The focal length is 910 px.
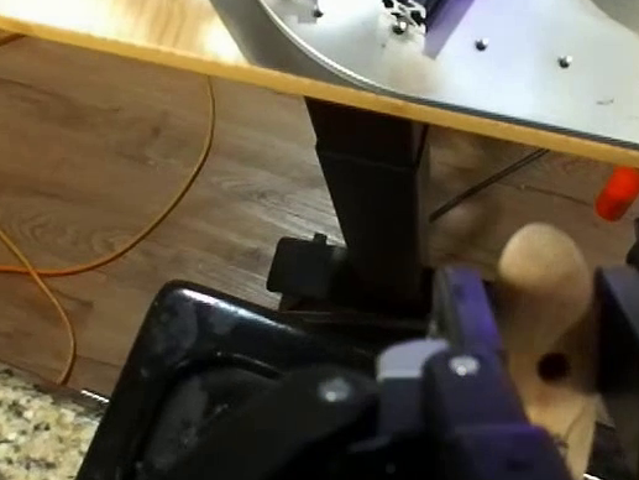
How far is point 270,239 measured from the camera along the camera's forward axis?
136.5 cm

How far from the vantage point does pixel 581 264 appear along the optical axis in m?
0.163

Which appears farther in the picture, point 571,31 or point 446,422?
point 571,31

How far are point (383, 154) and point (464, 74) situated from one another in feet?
0.778

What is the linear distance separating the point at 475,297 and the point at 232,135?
128.6 cm

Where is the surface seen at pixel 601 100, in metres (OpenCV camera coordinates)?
(0.131, -0.065, 0.414)

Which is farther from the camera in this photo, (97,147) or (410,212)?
(97,147)

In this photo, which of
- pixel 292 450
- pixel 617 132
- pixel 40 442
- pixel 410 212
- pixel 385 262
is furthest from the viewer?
pixel 385 262

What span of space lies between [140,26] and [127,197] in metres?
0.968

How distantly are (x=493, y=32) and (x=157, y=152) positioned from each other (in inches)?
41.20

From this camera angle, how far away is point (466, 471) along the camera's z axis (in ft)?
0.314

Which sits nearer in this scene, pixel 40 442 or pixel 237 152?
pixel 40 442

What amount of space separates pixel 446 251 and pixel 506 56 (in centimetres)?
91.2

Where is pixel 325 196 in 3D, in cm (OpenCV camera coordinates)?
(1.1, -6.6, 137.3)

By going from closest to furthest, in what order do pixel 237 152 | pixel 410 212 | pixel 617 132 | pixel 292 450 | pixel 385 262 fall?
pixel 292 450, pixel 617 132, pixel 410 212, pixel 385 262, pixel 237 152

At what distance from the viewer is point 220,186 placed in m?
1.394

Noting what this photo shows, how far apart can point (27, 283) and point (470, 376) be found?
52.81 inches

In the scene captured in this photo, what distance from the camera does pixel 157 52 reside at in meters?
0.456

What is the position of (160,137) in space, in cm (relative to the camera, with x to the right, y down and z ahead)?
(-24.5, -15.8, 142.6)

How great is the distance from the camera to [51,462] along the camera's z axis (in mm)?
434

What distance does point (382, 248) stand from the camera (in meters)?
0.919

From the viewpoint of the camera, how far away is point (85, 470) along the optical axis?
0.370m

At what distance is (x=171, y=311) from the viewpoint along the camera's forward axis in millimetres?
386
